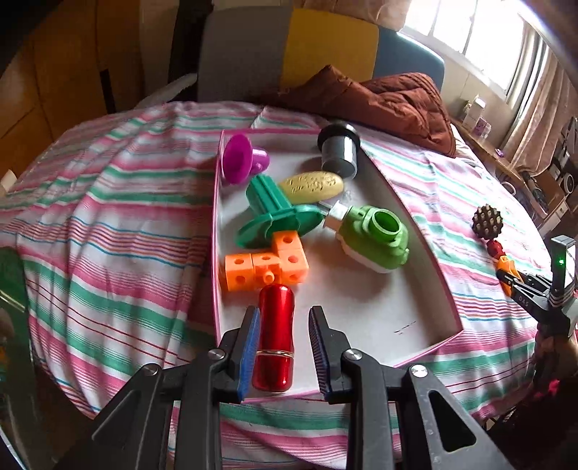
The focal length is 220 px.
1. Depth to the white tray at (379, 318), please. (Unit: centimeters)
16.4
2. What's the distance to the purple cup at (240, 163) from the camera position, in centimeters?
21.2
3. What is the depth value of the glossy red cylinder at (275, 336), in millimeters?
125
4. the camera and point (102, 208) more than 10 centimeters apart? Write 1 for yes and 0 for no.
1
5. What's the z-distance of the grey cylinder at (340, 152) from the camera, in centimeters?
22.9
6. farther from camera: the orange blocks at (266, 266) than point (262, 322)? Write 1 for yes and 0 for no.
1
